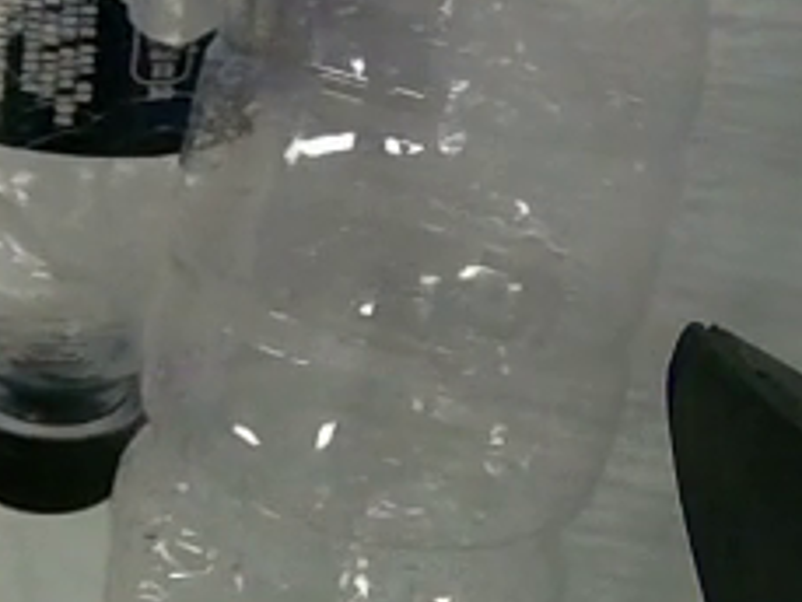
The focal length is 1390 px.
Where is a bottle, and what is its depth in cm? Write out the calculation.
Location: (457, 64)
Edge pixels: (172, 253), (628, 348)
Size in pixels = sqrt((628 - 172)^2 + (348 - 253)^2) = 466 px
Actual size: about 6.7 cm
Depth = focal length * actual size / size in pixels = 1390 * 6.7 / 466 = 20.0 cm
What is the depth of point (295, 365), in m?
0.200
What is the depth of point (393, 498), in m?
0.204
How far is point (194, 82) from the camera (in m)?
0.192
